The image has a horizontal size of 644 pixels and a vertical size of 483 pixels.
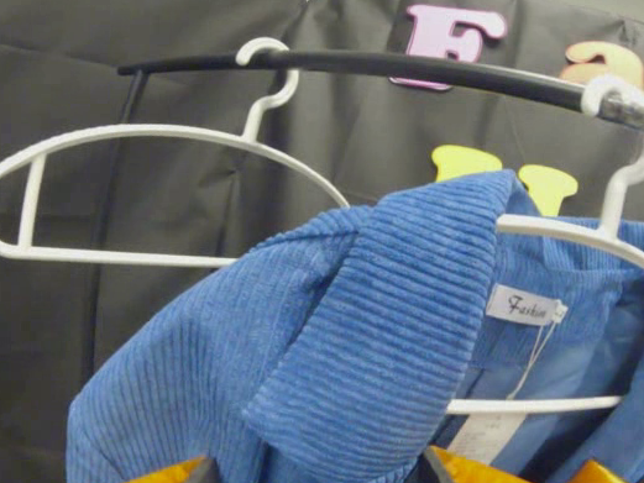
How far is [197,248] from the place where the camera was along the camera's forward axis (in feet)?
3.209

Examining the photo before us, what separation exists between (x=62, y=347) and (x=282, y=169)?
2.466ft

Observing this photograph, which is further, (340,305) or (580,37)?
(580,37)

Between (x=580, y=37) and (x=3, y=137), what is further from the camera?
(x=580, y=37)

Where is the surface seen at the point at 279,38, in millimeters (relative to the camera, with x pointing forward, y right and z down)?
(1061, -124, -711)

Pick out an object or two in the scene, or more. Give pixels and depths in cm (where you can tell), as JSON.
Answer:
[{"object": "black rail", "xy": [456, 73], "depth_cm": 19.8}, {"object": "blue corduroy jacket", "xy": [333, 351], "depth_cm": 10.6}, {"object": "empty white hanger", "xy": [110, 190]}]

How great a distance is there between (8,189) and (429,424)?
85.7cm

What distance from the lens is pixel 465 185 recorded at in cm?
11.9

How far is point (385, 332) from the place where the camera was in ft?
0.339

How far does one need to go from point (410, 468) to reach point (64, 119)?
0.887 metres

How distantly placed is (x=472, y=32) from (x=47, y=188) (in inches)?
44.35

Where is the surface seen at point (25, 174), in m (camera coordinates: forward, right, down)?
(0.630, -0.605, -0.164)

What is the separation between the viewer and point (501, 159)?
2.702ft

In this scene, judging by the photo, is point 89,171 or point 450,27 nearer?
point 89,171

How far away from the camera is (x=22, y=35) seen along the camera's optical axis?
528 mm

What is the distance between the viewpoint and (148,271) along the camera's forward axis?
35.14 inches

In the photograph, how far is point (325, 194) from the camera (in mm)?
949

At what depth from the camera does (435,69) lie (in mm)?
203
